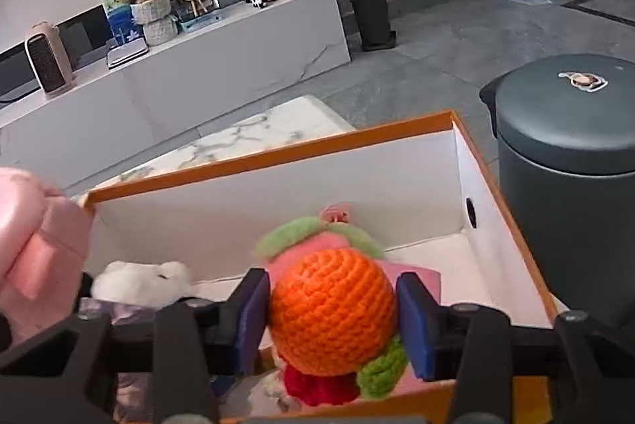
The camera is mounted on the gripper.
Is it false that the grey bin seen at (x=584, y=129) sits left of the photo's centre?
Yes.
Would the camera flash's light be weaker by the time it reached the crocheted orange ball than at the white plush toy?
No.
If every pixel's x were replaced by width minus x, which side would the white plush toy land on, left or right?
Right.
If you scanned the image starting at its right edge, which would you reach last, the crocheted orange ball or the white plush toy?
The white plush toy.
